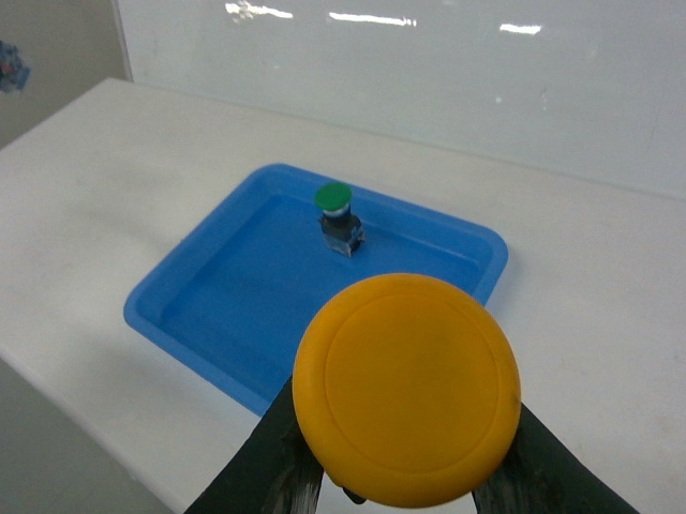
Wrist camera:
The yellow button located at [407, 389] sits 3 inches from the camera.
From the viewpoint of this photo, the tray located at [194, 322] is 18 inches away.
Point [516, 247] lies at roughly 17 inches from the camera.
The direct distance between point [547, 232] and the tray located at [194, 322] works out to 15 inches.
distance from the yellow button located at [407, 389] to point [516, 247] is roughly 16 inches
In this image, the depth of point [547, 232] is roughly 17 inches.
